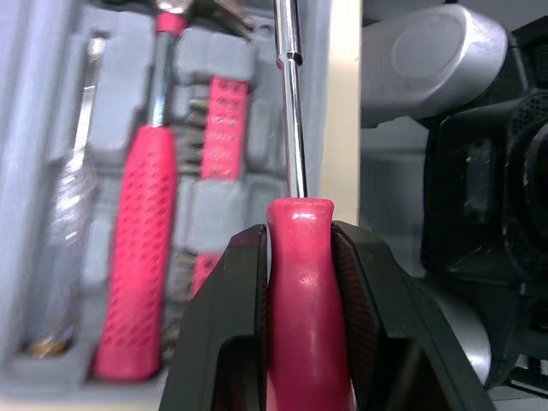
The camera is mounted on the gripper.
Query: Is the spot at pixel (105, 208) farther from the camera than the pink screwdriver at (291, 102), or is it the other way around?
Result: The more distant is the spot at pixel (105, 208).
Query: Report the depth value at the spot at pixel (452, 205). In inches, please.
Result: I'd say 9.2in.
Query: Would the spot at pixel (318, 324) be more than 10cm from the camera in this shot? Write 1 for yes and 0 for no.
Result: 0
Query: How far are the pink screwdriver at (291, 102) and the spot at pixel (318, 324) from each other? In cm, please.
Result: It comes to 6.5cm.
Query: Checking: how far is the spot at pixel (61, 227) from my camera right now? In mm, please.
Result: 136mm.
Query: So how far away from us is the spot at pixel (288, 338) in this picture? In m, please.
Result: Somewhere near 0.076m.
